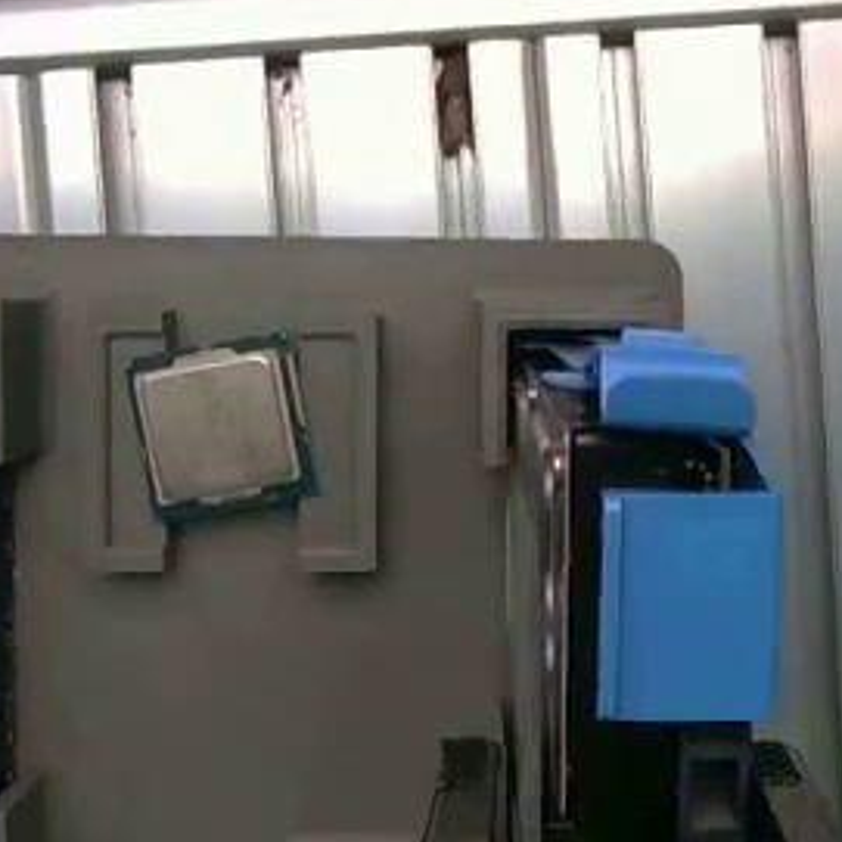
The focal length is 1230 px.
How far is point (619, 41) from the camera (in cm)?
29.8
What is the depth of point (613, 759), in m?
0.14
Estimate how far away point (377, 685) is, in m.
0.29
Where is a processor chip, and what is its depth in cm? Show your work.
Location: (219, 408)
Endpoints: (208, 346), (235, 508)
Size in the image = √((235 - 208)² + (508 - 346)²) = 164 px
Real size ≈ 3.7 cm
Distance from the camera = focal length · real size / size in the image = 1230 · 3.7 / 164 = 27.8 cm
